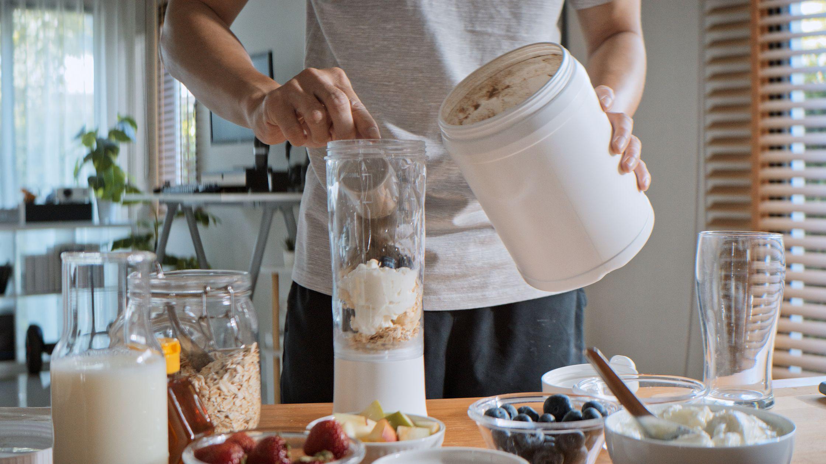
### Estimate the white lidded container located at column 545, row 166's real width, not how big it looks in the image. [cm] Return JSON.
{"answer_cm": 12.9}

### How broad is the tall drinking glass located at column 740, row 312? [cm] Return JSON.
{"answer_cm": 7.1}

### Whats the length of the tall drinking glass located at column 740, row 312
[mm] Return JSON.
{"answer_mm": 158}

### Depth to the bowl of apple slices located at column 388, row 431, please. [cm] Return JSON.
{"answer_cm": 82.9}

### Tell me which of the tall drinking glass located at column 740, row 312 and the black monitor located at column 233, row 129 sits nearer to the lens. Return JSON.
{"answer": "tall drinking glass"}

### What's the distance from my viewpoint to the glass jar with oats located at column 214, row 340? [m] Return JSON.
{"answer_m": 0.958}

